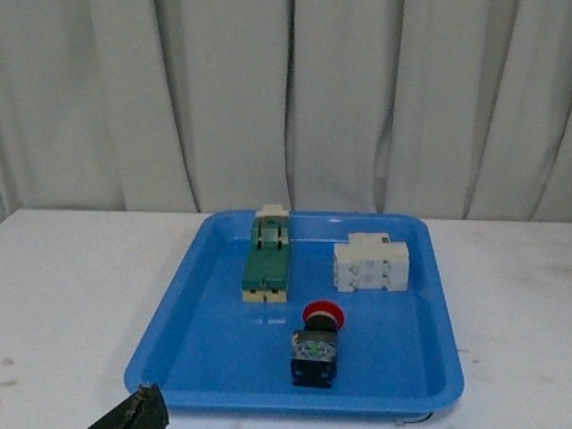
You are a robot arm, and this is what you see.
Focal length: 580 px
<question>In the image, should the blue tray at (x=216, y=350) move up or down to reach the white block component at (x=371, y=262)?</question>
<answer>Up</answer>
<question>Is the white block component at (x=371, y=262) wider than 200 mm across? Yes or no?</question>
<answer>No</answer>
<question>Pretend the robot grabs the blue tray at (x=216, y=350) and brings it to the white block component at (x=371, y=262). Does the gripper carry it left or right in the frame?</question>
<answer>Right</answer>
